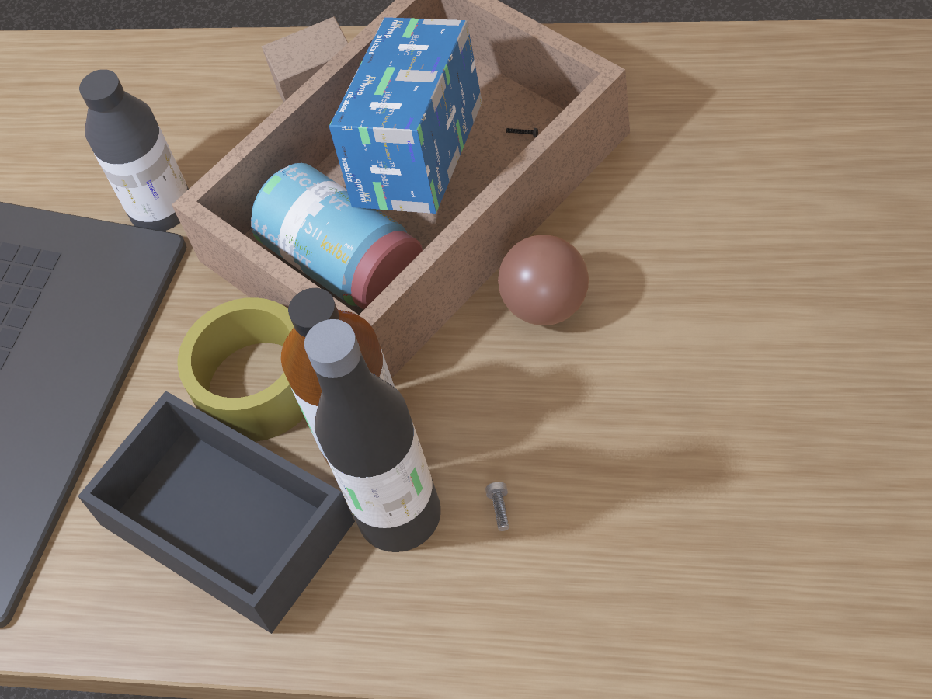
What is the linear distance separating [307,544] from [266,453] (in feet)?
0.245

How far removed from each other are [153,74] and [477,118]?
299 mm

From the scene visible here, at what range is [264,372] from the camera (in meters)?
1.163

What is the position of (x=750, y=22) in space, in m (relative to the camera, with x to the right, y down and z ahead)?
(0.237, -0.272, 1.279)

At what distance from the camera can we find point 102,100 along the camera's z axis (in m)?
1.131

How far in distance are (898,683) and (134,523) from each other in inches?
20.36

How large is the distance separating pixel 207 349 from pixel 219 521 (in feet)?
0.441

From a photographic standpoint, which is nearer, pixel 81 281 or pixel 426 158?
pixel 426 158

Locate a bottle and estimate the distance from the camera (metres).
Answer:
(370, 443), 0.946 metres

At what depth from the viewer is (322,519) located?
3.415 feet

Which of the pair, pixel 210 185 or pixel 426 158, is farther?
pixel 210 185

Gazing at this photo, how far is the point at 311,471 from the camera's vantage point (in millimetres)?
1112

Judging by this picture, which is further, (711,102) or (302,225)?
(711,102)

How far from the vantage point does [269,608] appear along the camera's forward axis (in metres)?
1.031

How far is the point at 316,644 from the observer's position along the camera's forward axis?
1042mm

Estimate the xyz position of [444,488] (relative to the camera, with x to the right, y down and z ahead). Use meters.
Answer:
(-0.015, 0.099, 1.090)

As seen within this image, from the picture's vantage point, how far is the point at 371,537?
1.058 metres

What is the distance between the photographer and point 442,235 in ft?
3.655
